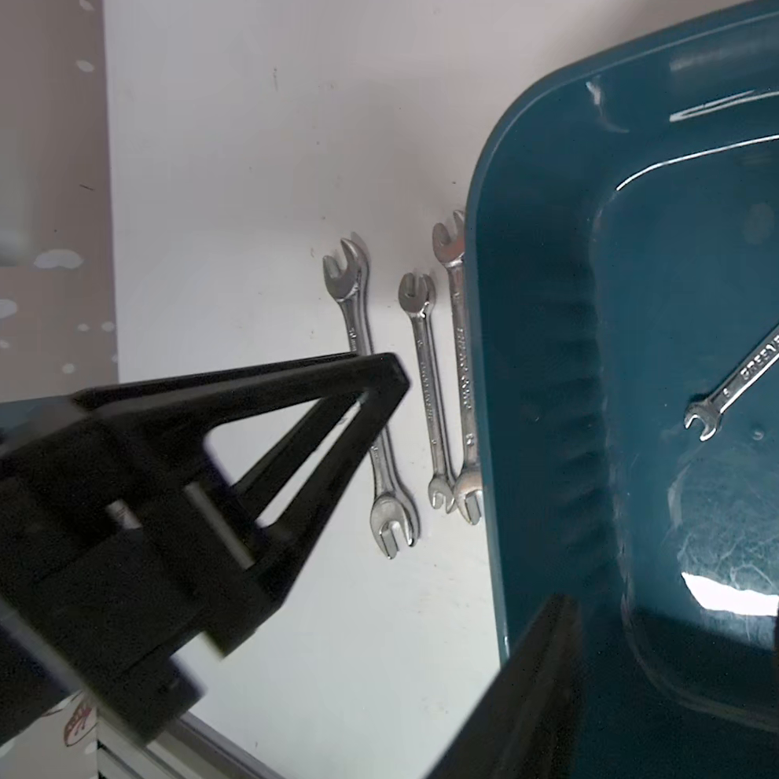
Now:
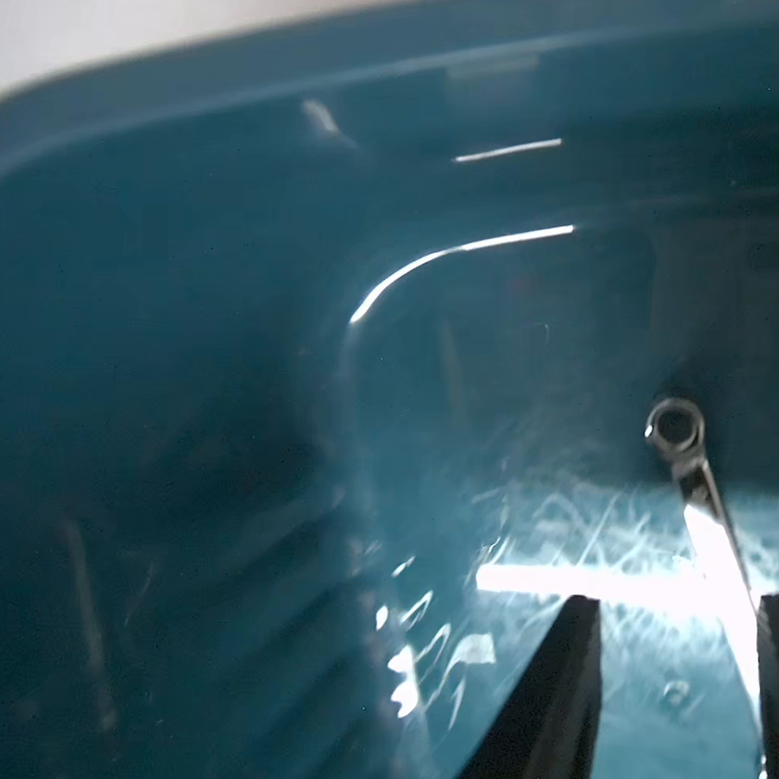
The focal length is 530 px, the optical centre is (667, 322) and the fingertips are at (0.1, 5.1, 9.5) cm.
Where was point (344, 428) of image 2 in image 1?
[593, 259]
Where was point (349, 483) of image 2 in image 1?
[594, 290]
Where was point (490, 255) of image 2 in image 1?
[671, 167]
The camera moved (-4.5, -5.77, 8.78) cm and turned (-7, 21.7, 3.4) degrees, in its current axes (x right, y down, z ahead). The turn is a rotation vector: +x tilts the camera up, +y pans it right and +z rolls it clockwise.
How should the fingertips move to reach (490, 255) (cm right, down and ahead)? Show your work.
Match in image 1: (671, 167)
Lens distortion: small, but non-square pixels can throw off triangulation
Estimated depth ≈ 10.5 cm
Right of the camera = (x − centre x) × depth ÷ focal length = (490 − 667) × 10.5 ÷ 530 = -3.5 cm
Down from the camera = (y − centre y) × depth ÷ focal length = (255 − 322) × 10.5 ÷ 530 = -1.3 cm
Offset = (right, down, depth) − fingertips = (-3.5, -1.3, 10.5) − (0.1, 5.1, 9.5) = (-3.6, -6.4, 1.0) cm
Between the fingers? no
